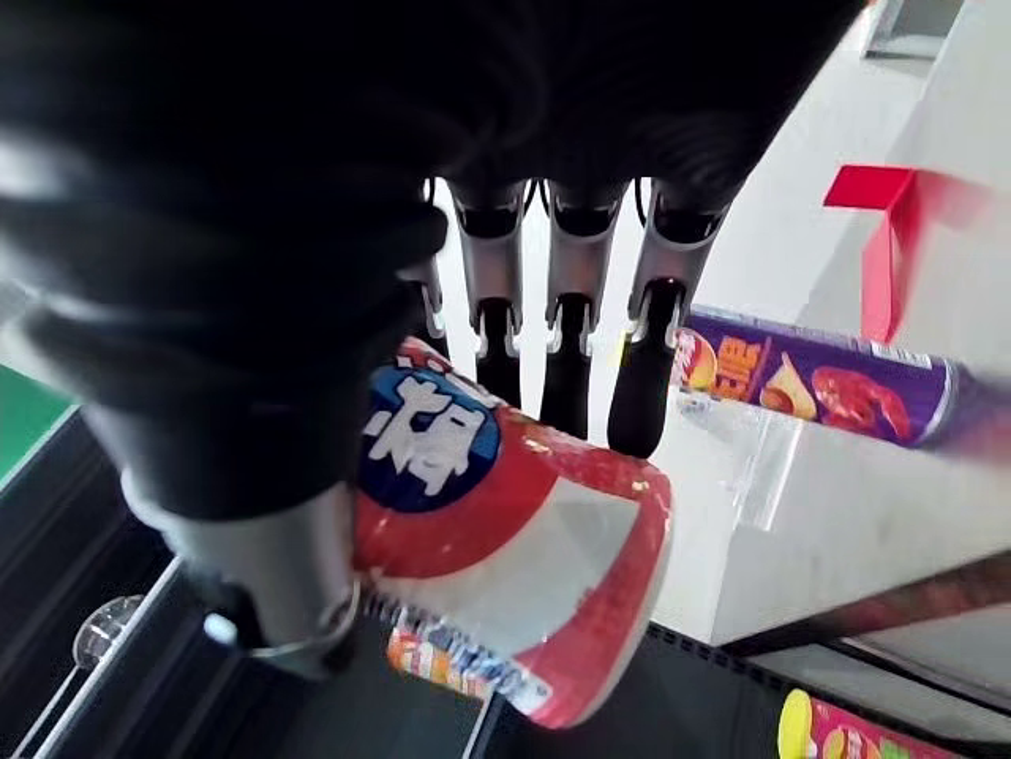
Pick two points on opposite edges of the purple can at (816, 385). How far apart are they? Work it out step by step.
Actual size ≈ 5.7 cm
Edges: (809, 419), (829, 335)
Apparent size = √((829 − 809)² + (419 − 335)²) = 86 px
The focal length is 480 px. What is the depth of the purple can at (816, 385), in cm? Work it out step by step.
Distance = focal length × actual size ÷ apparent size = 480 × 5.7 ÷ 86 = 31.8 cm
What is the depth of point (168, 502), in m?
0.06
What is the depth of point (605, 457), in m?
0.10
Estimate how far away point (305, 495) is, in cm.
6.6
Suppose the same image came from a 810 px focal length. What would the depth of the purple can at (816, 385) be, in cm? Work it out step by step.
Distance = focal length × actual size ÷ apparent size = 810 × 5.7 ÷ 86 = 53.7 cm
